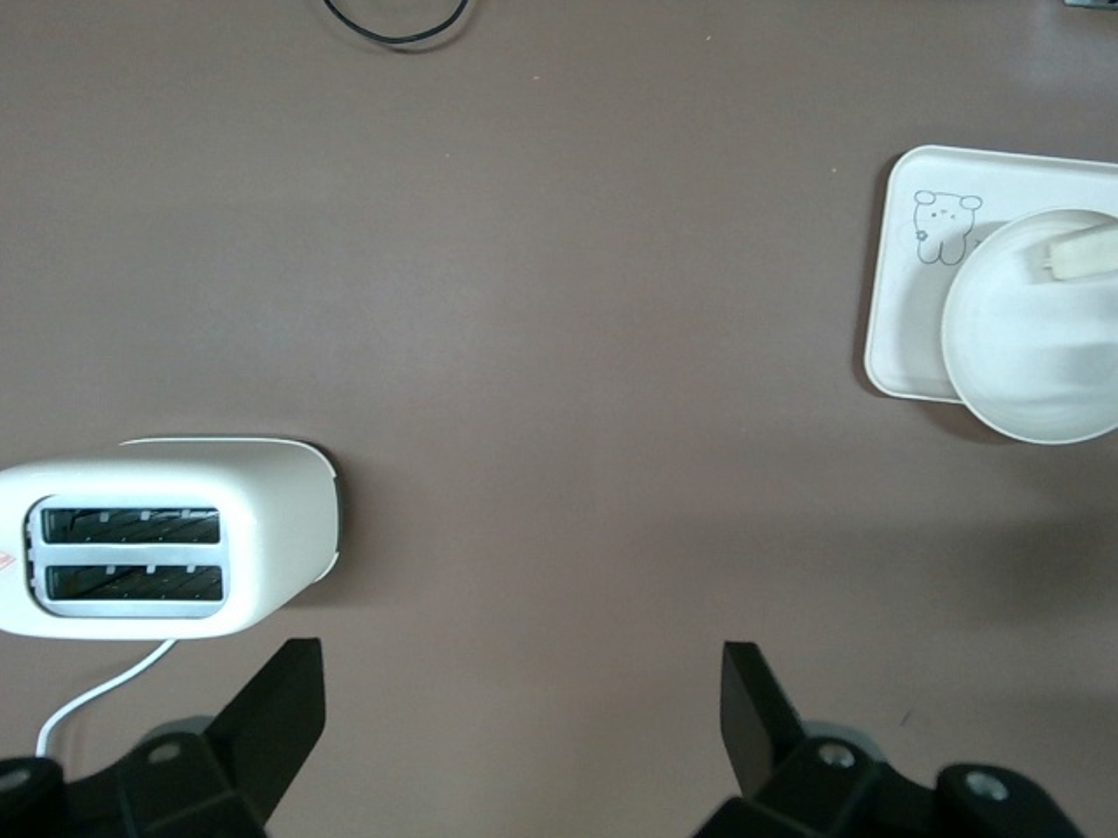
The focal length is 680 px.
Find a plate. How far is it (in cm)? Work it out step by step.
Pixel: (1031, 339)
Endpoints: (1029, 215), (1029, 440)
Apparent size = 440 - 215 = 225 px
True size ≈ 19.8 cm
Depth = focal length · true size / apparent size = 680 · 19.8 / 225 = 59.8 cm
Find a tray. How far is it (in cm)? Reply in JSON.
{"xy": [949, 196], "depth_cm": 59.8}
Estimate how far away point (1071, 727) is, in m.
0.637
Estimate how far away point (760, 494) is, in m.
0.626
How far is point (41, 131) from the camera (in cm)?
61.2
